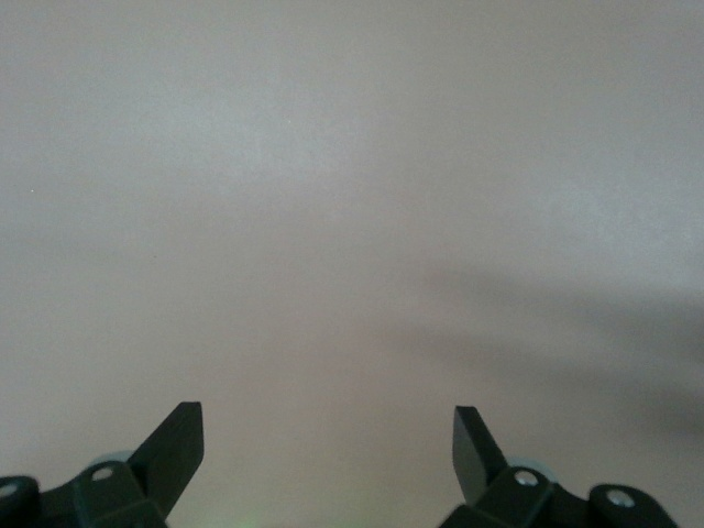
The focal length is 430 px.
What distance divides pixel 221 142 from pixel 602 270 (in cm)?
56.1

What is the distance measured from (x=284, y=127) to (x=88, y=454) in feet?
1.953

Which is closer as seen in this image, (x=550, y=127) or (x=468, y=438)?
(x=468, y=438)

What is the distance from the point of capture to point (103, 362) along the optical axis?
2.126ft

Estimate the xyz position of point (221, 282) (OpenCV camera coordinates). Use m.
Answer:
(-0.195, 0.020, 0.622)

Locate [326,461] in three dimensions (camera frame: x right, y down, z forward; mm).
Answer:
(-45, 296, 653)

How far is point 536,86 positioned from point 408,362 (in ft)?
1.371

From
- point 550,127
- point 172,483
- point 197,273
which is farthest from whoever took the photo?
point 197,273

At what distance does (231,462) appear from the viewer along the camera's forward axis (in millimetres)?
661

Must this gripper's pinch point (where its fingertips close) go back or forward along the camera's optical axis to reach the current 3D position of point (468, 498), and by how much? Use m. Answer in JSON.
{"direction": "back", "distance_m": 0.030}

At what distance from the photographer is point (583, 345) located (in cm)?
60.8

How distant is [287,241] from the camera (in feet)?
1.997

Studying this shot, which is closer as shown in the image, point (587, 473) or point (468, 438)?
point (468, 438)

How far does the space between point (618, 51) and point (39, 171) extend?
0.817 m

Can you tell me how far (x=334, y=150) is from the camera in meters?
0.588

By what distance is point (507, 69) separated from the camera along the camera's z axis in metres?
0.562

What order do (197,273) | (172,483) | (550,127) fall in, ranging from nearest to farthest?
(172,483), (550,127), (197,273)

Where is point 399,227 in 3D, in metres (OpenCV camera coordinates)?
(0.062, -0.058, 0.598)

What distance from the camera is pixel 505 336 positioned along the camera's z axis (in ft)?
2.007

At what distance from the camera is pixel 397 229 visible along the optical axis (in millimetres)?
599

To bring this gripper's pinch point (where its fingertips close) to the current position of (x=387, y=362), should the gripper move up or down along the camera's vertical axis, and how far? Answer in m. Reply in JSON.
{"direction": "down", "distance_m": 0.075}

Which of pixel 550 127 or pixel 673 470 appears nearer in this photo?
pixel 550 127

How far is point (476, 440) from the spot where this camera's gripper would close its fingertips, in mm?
62

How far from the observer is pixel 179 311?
631 mm

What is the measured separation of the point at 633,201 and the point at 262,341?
556mm

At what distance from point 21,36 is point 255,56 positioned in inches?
12.90

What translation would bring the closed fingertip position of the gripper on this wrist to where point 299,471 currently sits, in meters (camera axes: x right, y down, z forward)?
(-0.076, 0.252, 0.493)
